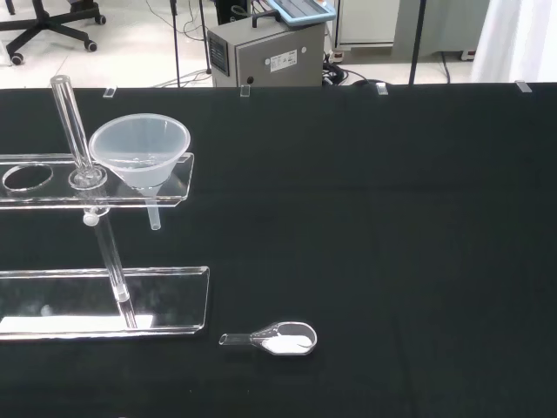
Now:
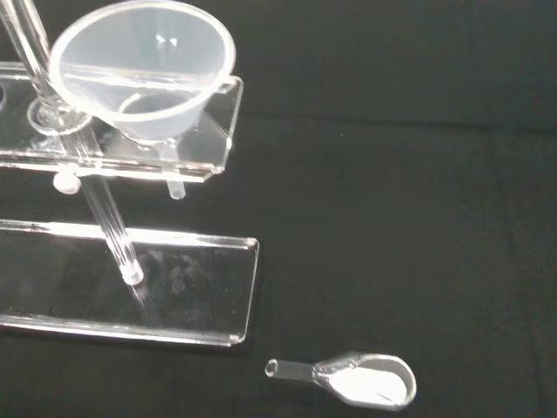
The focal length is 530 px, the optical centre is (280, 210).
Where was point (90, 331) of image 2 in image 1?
[92, 334]
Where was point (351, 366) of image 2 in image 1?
[274, 330]
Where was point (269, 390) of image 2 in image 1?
[223, 357]
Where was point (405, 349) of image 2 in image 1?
[310, 323]
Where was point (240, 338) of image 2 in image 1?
[200, 326]
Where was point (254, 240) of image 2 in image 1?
[206, 267]
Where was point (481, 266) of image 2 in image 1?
[358, 270]
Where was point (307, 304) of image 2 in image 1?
[245, 303]
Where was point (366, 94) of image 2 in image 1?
[278, 170]
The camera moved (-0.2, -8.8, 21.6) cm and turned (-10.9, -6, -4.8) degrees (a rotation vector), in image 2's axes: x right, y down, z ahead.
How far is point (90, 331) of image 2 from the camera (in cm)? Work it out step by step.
Match in image 1: (92, 334)
Lens distortion: small
With the camera's turn undone = (92, 334) rotated by (10.9, 6, 4.8) degrees = (151, 216)
Parallax in y = 216 - 331 = -115 px
Pixels from centre = 216 - 210 = 6 px
Depth = (focal length · move down - pixels from centre · move ahead) / parallax = (530 · (-8.8) - 6 · 21.6) / (-115) = (-4664 - 129.6) / (-115) = -4793.6 / (-115) = 41.7 cm
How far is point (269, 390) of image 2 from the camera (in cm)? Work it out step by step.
Match in image 1: (223, 357)
Lens distortion: small
With the camera's turn undone = (223, 357) rotated by (10.9, 6, 4.8) degrees = (272, 249)
Parallax in y = 249 - 390 = -141 px
Pixels from centre = 249 - 210 = 39 px
Depth = (focal length · move down - pixels from centre · move ahead) / parallax = (530 · (-8.8) - 39 · 21.6) / (-141) = (-4664 - 842.4) / (-141) = -5506.4 / (-141) = 39.1 cm
